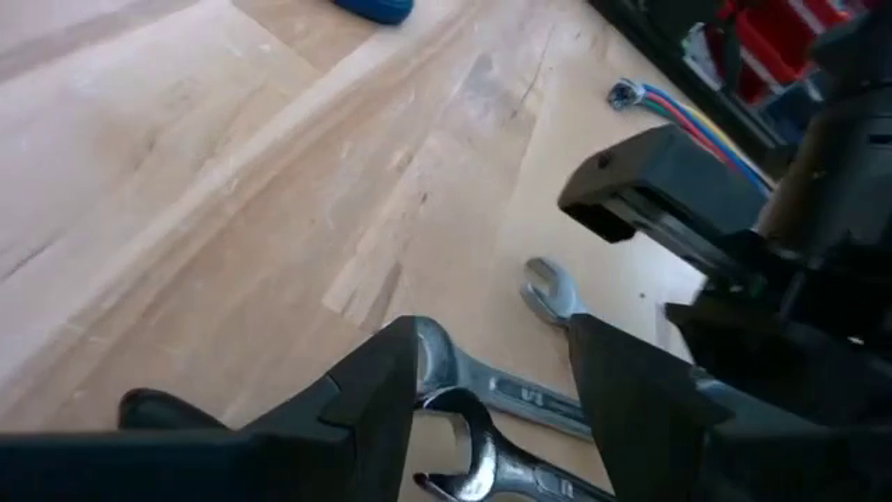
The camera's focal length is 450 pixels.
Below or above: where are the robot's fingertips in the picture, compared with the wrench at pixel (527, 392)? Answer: above
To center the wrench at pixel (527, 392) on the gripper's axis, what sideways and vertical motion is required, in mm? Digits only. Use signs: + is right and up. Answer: (+20, -54)
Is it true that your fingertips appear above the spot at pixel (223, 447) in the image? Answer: yes
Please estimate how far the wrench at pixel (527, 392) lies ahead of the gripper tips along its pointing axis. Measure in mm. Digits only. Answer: 46
